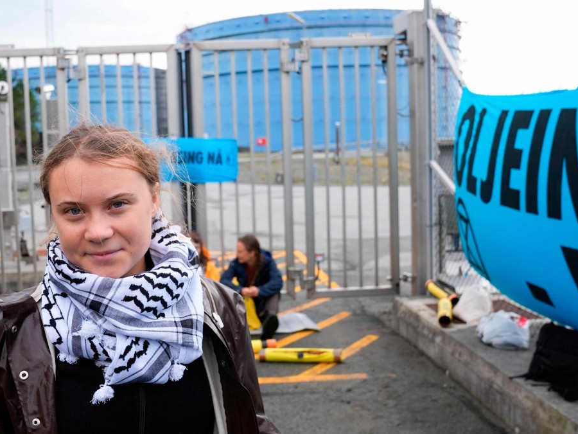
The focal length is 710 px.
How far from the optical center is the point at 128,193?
66.5 inches

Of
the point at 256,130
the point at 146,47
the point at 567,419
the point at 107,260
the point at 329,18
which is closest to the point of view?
the point at 107,260

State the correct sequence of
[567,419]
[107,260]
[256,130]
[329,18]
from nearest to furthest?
1. [107,260]
2. [567,419]
3. [256,130]
4. [329,18]

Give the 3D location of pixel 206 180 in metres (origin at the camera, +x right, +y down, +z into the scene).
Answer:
(-0.82, -0.36, 7.02)

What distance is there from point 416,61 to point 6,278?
15.4ft

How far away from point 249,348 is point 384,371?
12.4 feet

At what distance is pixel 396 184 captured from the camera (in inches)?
284

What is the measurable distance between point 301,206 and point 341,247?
5.99m

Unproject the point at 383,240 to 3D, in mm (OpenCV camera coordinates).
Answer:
(1759, 445, 13450)

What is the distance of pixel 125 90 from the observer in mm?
7274

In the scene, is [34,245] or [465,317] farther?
[34,245]

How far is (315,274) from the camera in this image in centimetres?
744

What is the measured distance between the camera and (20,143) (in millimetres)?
7334

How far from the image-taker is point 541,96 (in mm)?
3827

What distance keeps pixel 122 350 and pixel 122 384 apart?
0.09m

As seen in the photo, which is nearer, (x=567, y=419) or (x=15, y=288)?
(x=567, y=419)

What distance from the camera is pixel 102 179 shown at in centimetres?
166

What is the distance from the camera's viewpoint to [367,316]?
741 cm

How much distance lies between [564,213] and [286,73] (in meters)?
4.00

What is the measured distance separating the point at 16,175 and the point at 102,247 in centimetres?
580

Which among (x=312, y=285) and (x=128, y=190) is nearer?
(x=128, y=190)

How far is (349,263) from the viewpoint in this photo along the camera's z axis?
10.9m

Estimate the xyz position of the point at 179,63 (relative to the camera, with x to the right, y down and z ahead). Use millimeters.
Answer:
(-1091, -1529, 7071)
